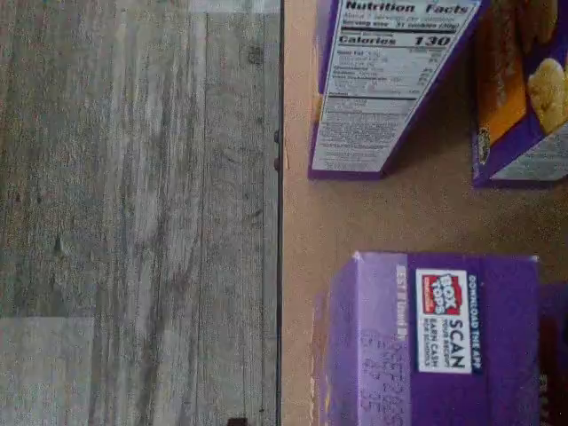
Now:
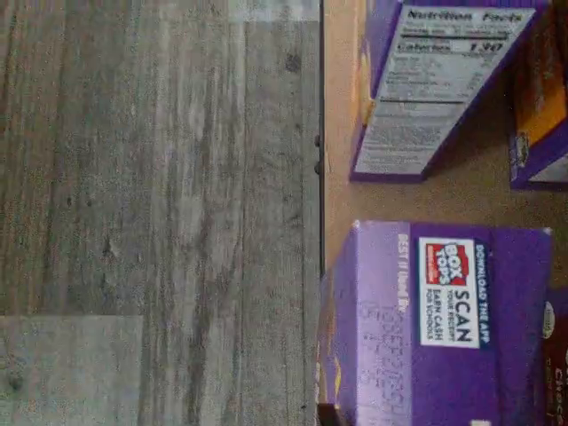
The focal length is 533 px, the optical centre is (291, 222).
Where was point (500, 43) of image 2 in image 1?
[448, 37]
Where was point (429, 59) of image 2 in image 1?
[374, 52]
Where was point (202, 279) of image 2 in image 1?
[158, 278]
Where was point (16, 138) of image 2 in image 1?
out of view
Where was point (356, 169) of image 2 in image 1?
[313, 167]
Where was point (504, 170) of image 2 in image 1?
[465, 169]
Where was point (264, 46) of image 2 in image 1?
[224, 37]
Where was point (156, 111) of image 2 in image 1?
[111, 103]
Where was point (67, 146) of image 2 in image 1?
[17, 139]
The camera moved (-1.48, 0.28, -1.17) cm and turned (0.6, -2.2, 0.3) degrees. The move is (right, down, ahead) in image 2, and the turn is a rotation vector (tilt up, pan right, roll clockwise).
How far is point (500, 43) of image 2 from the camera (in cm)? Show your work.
Same point in image 1: (448, 37)
Lens distortion: small
Without the rotation = (448, 37) rotated by (-0.6, 2.2, -0.3) degrees = (469, 40)
Shift in x = 469 - 500 = -31 px
Pixels from centre = 469 - 291 = 178 px
Depth = (focal length * move right - pixels from centre * move ahead) / shift = (533 * (-1.48) - 178 * (-1.17)) / (-31) = (-788.84 - (-208.26)) / (-31) = -580.58 / (-31) = 18.7 cm
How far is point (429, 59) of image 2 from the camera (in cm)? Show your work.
Same point in image 1: (374, 52)
Lens distortion: small
Without the rotation = (374, 52) rotated by (-0.6, 2.2, -0.3) degrees = (394, 57)
Shift in x = 394 - 429 = -35 px
Pixels from centre = 394 - 291 = 103 px
Depth = (focal length * move right - pixels from centre * move ahead) / shift = (533 * (-1.48) - 103 * (-1.17)) / (-35) = (-788.84 - (-120.51)) / (-35) = -668.33 / (-35) = 19.1 cm
